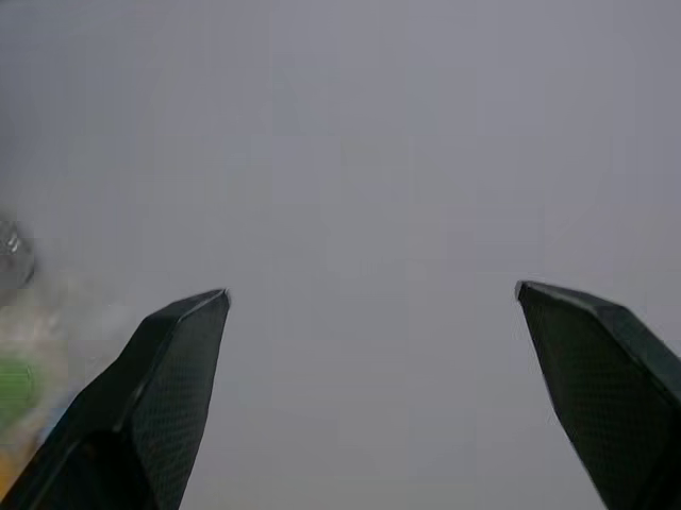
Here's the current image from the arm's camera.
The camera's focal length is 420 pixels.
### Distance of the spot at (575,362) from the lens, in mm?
approximately 80 millimeters

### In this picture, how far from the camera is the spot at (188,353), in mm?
approximately 79 millimeters

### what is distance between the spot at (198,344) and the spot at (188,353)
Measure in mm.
approximately 6 millimeters

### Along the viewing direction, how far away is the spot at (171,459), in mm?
approximately 72 millimeters

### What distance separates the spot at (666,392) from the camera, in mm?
approximately 61 millimeters

